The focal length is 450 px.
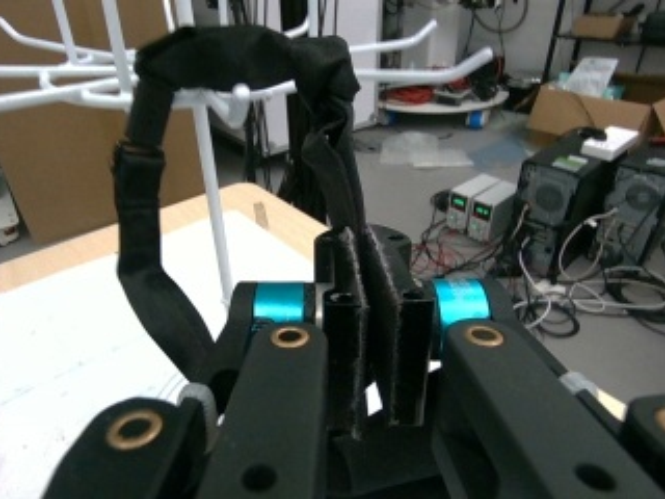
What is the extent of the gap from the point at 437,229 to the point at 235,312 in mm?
1803

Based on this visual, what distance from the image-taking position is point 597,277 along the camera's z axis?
146.1 centimetres

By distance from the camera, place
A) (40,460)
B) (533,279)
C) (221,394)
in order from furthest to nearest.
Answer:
(533,279) > (40,460) > (221,394)

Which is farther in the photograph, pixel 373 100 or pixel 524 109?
pixel 524 109

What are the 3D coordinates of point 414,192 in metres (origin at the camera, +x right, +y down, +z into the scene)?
(0.379, -0.266, 2.125)

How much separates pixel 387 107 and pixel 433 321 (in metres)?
2.87

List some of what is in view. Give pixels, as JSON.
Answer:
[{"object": "black strap", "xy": [235, 57]}]

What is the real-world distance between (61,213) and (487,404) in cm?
194.4

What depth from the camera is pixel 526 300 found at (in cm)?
139.0

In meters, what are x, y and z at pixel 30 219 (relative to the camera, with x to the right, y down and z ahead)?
(-1.132, -0.113, 1.630)

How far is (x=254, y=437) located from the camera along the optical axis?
0.159 ft

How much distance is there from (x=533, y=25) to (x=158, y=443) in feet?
11.51

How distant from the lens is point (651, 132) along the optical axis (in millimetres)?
2049

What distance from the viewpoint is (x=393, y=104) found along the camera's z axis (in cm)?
278.8

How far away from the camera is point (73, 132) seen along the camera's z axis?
62.18 inches

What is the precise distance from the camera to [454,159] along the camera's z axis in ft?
7.99

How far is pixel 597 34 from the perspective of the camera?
2.56 meters

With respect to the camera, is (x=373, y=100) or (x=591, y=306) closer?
(x=591, y=306)
